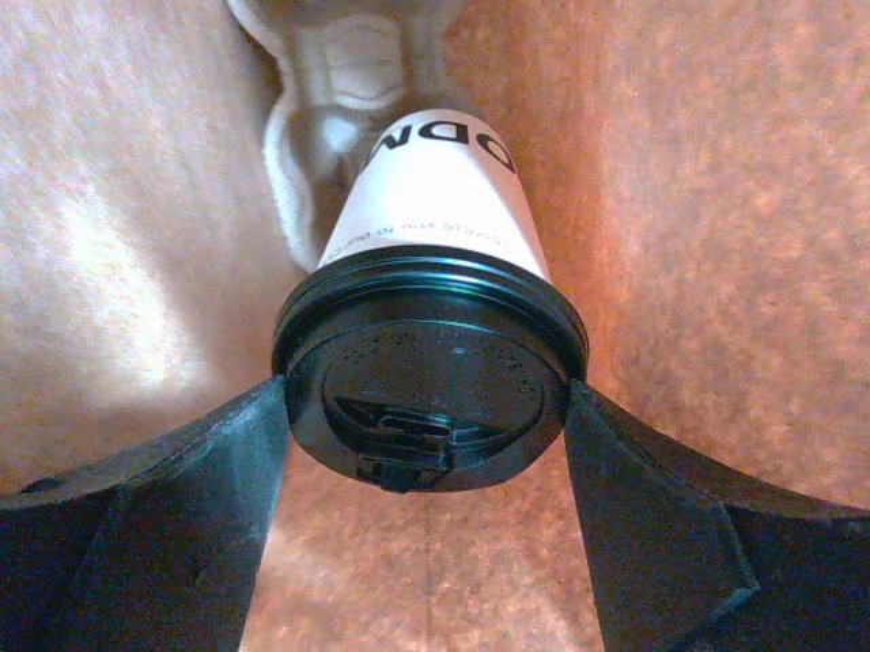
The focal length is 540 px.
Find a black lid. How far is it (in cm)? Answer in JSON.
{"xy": [427, 359], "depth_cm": 12.7}
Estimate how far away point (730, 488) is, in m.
0.074
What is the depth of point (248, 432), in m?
0.114
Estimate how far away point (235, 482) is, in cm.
10.8
